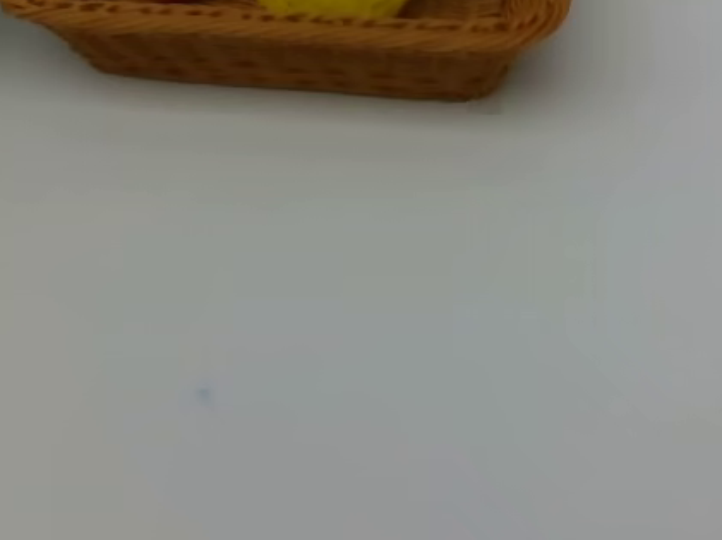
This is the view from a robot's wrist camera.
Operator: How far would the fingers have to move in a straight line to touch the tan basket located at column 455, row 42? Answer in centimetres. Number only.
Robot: 38.6
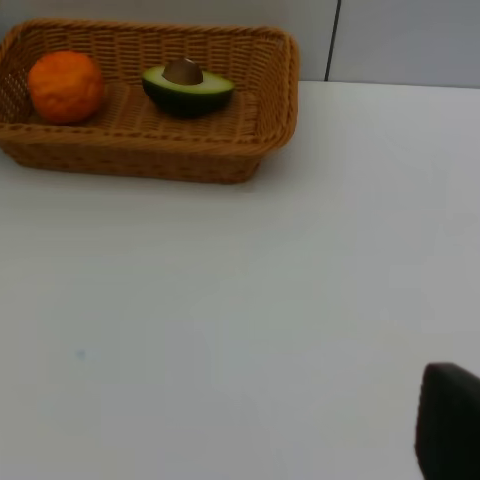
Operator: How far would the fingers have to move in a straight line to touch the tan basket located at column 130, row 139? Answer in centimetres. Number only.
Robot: 39.6
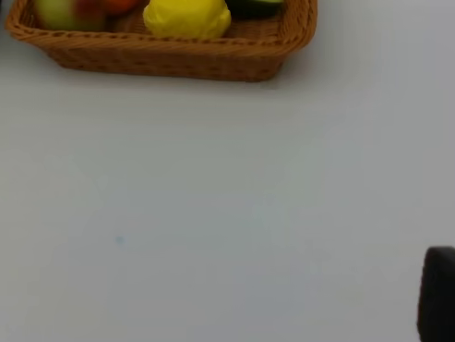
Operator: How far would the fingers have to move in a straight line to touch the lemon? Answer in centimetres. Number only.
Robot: 43.9
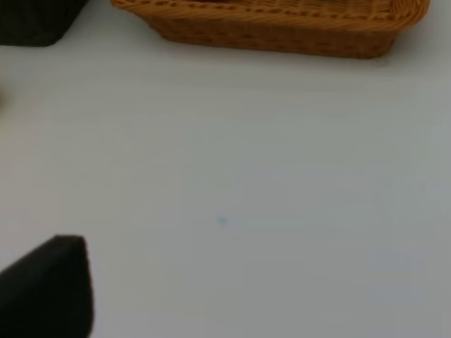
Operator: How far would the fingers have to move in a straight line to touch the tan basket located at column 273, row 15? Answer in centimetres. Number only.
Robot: 39.6
